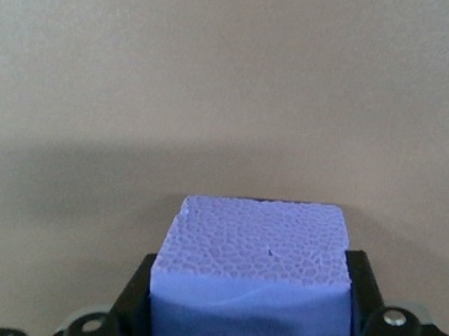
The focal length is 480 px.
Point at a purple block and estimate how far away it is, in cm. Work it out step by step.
Location: (251, 287)
Edge pixels: (151, 293), (349, 293)
Size in the image = 349 - 151 = 198 px
Physical size: about 5.5 cm
Depth = focal length * physical size / size in the image = 480 * 5.5 / 198 = 13.3 cm
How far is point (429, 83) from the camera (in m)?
0.187
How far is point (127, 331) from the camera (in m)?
0.118
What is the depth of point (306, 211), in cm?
17.3
